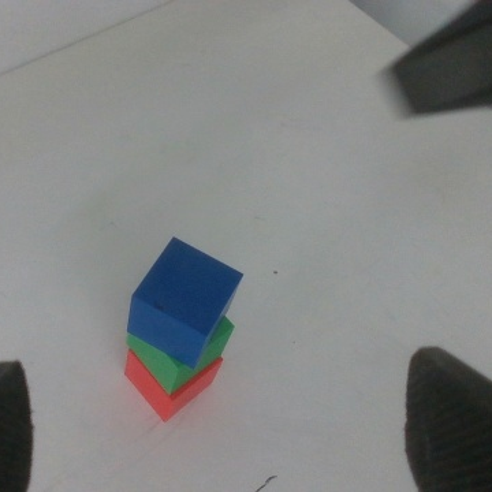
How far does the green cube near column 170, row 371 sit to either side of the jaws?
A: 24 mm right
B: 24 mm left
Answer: B: 24 mm left
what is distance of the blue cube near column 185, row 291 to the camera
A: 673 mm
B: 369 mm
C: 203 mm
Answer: B: 369 mm
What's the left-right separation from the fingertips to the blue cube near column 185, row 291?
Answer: 14 mm left
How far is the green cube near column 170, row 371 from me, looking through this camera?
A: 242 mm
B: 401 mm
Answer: B: 401 mm
